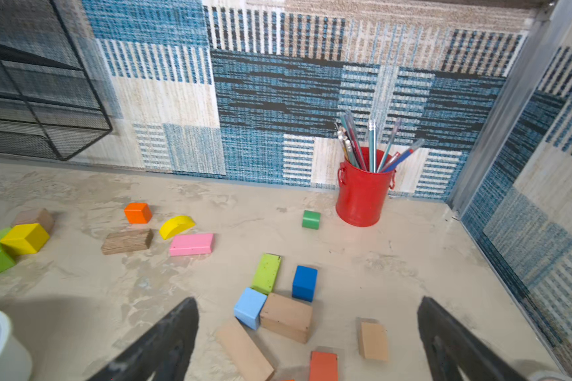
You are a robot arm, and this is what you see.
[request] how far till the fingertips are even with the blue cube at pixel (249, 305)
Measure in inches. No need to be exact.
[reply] Around 5 inches.
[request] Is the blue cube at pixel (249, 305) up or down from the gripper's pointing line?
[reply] Down.
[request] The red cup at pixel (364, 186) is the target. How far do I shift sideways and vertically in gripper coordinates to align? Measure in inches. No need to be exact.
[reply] Right: 4 inches / down: 3 inches.
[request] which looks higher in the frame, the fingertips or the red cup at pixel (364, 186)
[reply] The red cup at pixel (364, 186).
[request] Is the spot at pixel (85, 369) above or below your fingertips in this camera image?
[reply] Below.
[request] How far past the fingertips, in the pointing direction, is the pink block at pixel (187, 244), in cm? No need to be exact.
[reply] Around 21 centimetres.
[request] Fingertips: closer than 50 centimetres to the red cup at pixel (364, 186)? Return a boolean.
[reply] True
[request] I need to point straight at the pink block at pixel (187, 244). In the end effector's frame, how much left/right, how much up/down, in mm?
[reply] Left: 192 millimetres / down: 143 millimetres.
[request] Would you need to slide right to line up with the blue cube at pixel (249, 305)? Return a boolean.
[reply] False
